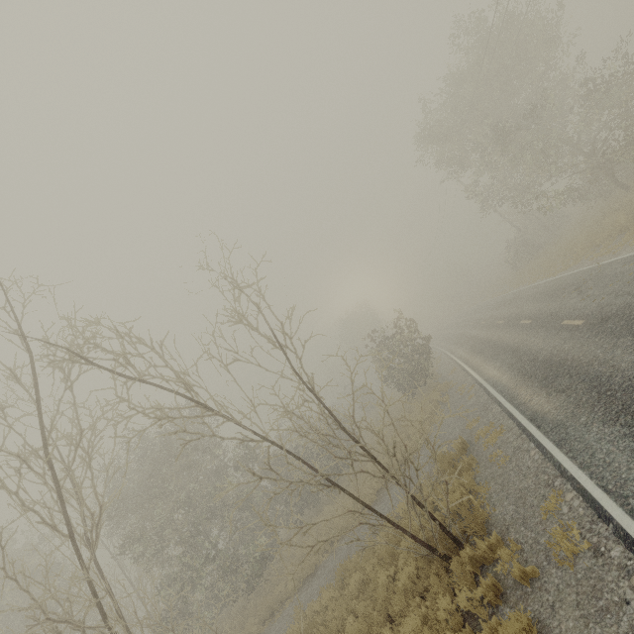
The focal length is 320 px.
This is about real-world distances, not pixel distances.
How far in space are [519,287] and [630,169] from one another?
33.3ft

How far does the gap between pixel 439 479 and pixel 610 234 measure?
17.6 metres

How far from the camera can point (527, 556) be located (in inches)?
224

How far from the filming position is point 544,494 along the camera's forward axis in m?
6.48

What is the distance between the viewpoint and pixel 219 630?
18719 mm

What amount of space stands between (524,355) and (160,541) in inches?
749

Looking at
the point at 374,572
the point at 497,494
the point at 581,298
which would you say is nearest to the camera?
the point at 497,494

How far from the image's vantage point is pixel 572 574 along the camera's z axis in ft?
15.8

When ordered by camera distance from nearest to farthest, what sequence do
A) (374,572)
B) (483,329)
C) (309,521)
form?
1. (374,572)
2. (309,521)
3. (483,329)

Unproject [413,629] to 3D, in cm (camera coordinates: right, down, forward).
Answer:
(189, 612, 621)

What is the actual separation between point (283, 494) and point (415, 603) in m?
17.7

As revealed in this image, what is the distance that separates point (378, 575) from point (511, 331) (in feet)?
44.2

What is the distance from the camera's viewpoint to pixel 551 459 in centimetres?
698

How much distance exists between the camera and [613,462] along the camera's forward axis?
547 centimetres

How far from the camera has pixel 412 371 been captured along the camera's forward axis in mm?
22109

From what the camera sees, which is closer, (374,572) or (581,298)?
(374,572)

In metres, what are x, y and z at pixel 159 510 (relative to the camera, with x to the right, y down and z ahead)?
(-8.14, 10.04, 16.44)

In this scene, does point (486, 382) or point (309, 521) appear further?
point (309, 521)

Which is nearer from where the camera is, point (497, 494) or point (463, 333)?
point (497, 494)

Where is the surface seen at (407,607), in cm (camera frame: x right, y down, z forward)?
(198, 635, 693)

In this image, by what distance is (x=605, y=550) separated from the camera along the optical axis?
464cm
